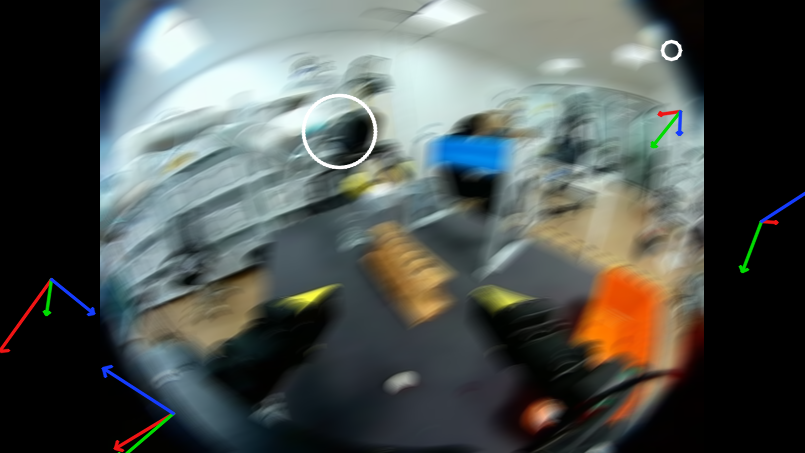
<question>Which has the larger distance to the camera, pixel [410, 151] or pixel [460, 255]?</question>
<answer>pixel [410, 151]</answer>
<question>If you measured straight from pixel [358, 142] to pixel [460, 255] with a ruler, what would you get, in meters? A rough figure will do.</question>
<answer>0.3</answer>
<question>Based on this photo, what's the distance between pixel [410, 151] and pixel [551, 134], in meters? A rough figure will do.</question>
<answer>4.0</answer>
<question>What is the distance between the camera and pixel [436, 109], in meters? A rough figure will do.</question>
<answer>2.8</answer>
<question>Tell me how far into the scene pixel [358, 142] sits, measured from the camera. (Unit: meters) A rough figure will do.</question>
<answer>0.4</answer>
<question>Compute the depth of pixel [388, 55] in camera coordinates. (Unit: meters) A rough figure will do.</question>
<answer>2.1</answer>
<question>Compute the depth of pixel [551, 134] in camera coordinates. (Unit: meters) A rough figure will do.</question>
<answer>3.8</answer>
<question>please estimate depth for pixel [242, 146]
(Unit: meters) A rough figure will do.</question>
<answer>0.4</answer>
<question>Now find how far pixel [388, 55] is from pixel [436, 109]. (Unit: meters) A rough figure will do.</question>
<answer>1.2</answer>
